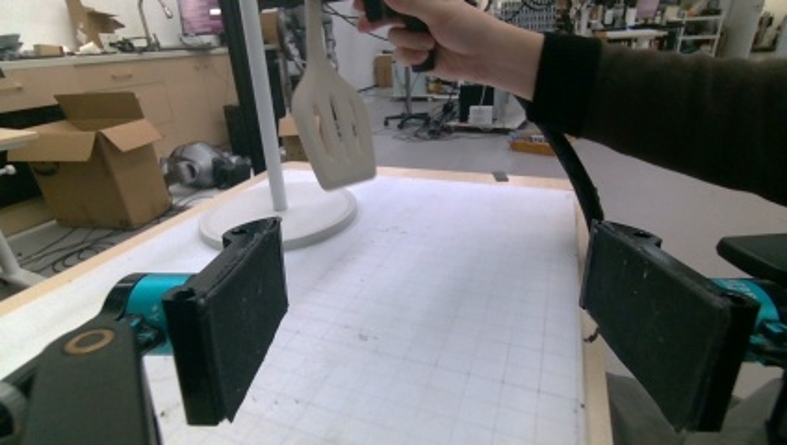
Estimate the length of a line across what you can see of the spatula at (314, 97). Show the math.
Physical size ≈ 5.2 cm
Endpoints: (294, 104), (349, 85)
Apparent size = √((349 - 294)² + (104 - 85)²) = 58 px
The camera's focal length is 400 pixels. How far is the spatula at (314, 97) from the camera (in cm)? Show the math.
Depth = focal length × physical size / apparent size = 400 × 5.2 / 58 = 35.9 cm
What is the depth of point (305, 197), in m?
0.59
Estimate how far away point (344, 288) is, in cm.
39.3
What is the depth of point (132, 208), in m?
2.03
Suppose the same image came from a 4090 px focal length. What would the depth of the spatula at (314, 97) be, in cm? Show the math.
Depth = focal length × physical size / apparent size = 4090 × 5.2 / 58 = 366.7 cm
